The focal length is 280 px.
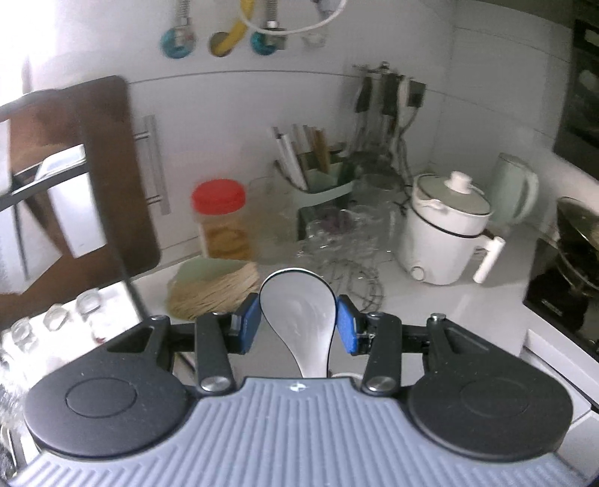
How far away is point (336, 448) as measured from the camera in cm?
4.2

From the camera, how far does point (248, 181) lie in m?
0.550

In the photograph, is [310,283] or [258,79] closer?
[310,283]

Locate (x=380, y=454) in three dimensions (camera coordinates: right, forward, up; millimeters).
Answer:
(16, 40, -42)

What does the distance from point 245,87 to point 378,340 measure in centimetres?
48.2

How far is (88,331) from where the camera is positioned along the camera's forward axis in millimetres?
326

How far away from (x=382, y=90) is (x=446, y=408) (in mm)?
639

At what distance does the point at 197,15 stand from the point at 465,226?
57.6 cm

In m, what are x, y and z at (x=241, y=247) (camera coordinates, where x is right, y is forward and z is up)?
(-0.103, 0.497, -0.020)

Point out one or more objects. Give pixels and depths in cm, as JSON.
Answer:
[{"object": "steel spoon", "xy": [300, 318], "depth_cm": 15.2}]

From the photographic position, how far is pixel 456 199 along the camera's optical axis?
18.03 inches

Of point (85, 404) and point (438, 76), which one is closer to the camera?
point (85, 404)

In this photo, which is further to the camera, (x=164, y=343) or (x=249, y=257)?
(x=249, y=257)

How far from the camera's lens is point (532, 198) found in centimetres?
57.7

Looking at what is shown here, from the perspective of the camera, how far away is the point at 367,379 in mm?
62

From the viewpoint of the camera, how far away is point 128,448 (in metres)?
0.035

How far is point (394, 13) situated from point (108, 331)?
0.953 meters

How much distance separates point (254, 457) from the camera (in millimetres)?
40
